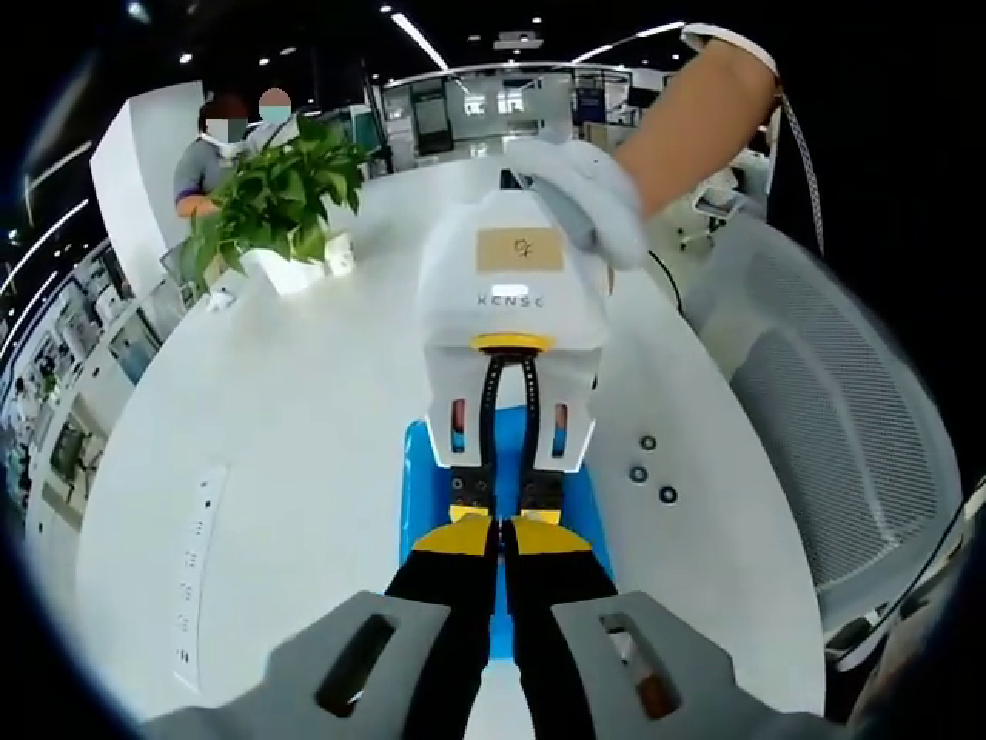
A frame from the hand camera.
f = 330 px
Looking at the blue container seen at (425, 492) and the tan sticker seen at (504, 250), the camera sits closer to the tan sticker.
